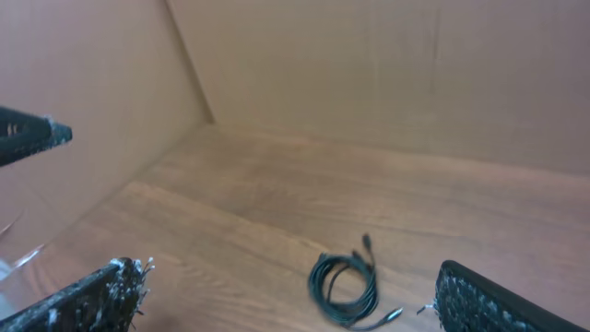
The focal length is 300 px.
Please compute the straight-line distance between the spot at column 548, row 153 and the spot at column 438, row 212.
[A] 44.5 centimeters [B] 28.0 centimeters
[B] 28.0 centimeters
For this image, is the camera closer to the spot at column 217, row 151 or not, when compared with the spot at column 489, row 145?
[A] Yes [B] No
[B] No
Of the two, the spot at column 438, row 212 and the spot at column 210, row 16, which is closest to the camera?
[A] the spot at column 438, row 212 [B] the spot at column 210, row 16
[A] the spot at column 438, row 212
Report the point-to-point distance between the spot at column 489, row 145 and the spot at column 431, row 111.
[A] 34.0 centimeters [B] 15.5 centimeters [C] 74.2 centimeters
[B] 15.5 centimeters
How far would I have to move to get from the spot at column 210, row 16 to the spot at column 228, row 161 in a straight line?
[A] 46.1 centimeters [B] 89.3 centimeters
[A] 46.1 centimeters
